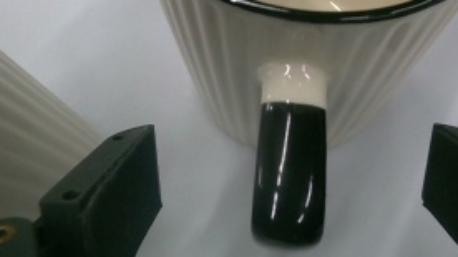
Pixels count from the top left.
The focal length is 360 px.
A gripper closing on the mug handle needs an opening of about 1.4 centimetres.
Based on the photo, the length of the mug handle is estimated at 3.6 centimetres.
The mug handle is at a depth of 7.1 centimetres.
